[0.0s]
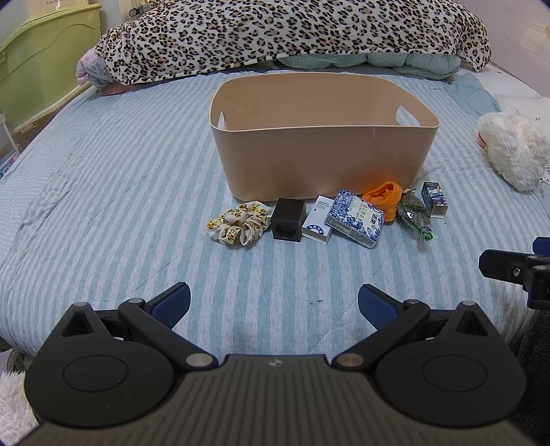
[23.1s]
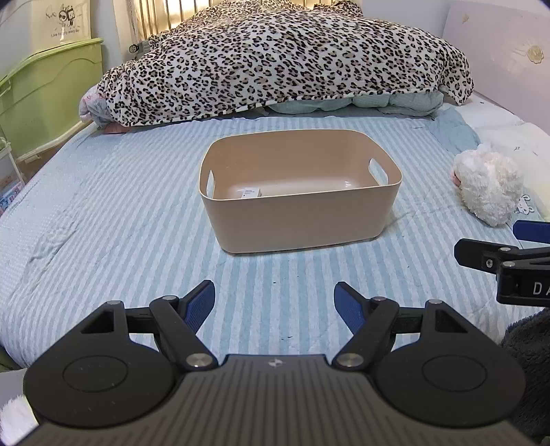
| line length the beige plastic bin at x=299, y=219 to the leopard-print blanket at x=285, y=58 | 0.607 m |
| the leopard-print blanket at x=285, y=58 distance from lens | 0.675 m |
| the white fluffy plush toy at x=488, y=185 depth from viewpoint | 0.363 m |
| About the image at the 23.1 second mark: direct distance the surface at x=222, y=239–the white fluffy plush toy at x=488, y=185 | 0.494 m |
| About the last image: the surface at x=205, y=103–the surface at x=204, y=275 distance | 0.640 m |
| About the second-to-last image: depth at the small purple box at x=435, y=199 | 0.291 m |
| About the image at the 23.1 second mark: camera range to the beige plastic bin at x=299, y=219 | 0.339 m |
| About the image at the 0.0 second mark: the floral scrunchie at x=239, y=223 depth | 0.295 m |
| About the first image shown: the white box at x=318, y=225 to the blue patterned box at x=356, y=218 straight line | 0.044 m |
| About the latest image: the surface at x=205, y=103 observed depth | 0.766 m |
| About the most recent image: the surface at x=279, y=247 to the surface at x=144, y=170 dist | 0.440 m |
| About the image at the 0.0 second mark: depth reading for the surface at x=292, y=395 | 0.048 m |
